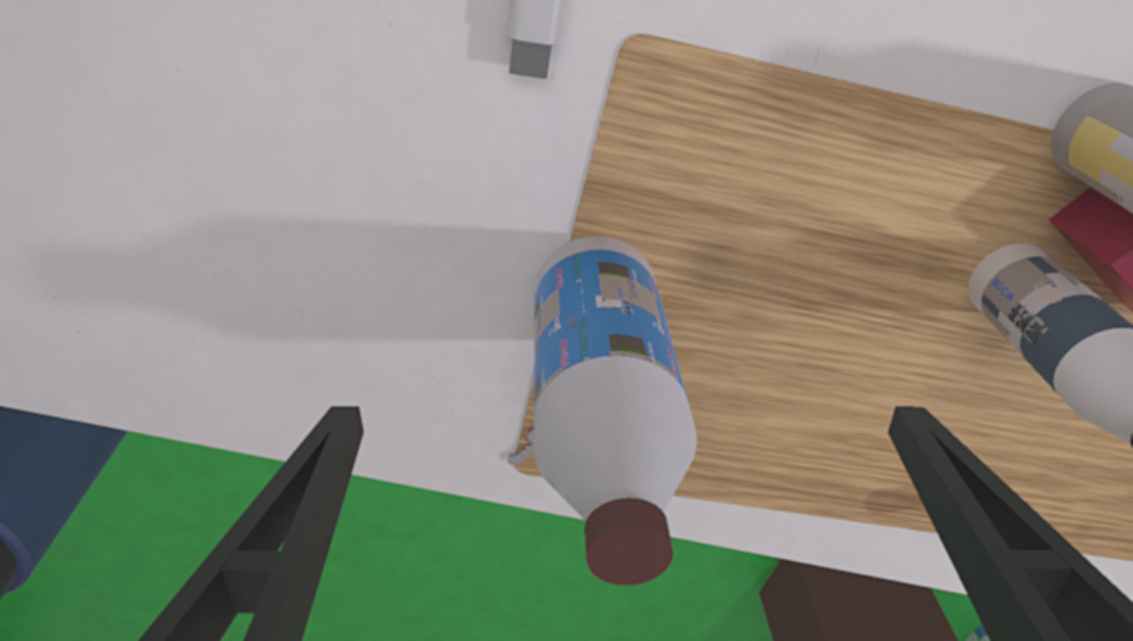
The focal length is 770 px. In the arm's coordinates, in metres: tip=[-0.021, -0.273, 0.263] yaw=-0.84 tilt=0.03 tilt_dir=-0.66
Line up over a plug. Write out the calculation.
Plug: pixel (533, 35)
Where the gripper would land: (565, 29)
Gap right in the picture ≈ -0.014 m
Gap up in the picture ≈ 0.001 m
Picture right, in the arm's axes = (cos(yaw), sin(yaw)) = (cos(-0.84), sin(-0.84)) = (0.667, -0.745)
Picture up, in the arm's axes = (-sin(yaw), cos(yaw)) = (0.745, 0.667)
Move = gap right · picture right + gap up · picture up = -0.014 · (0.667, -0.745) + 0.001 · (0.745, 0.667) = (-0.009, 0.011) m
Target = tip + move = (-0.021, -0.273) + (-0.009, 0.011) = (-0.030, -0.262) m
Distance to move = √((-0.009)² + 0.011²) = 0.014 m
Lined up before moving (within 0.02 m)? 0.014 < 0.02, so yes
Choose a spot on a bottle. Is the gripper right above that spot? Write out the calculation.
Bottle: pixel (609, 403)
Where the gripper would land: (565, 29)
Gap right in the picture ≈ 0.014 m
Gap up in the picture ≈ -0.106 m
Picture right, in the arm's axes = (cos(yaw), sin(yaw)) = (cos(-0.84), sin(-0.84)) = (0.667, -0.745)
Picture up, in the arm's axes = (-sin(yaw), cos(yaw)) = (0.745, 0.667)
Move = gap right · picture right + gap up · picture up = 0.014 · (0.667, -0.745) + (-0.106) · (0.745, 0.667) = (-0.070, -0.081) m
Target = tip + move = (-0.021, -0.273) + (-0.070, -0.081) = (-0.091, -0.354) m
Distance to move = √((-0.070)² + (-0.081)²) = 0.107 m
Lined up (within 0.02 m)? 0.107 ≥ 0.02, so no
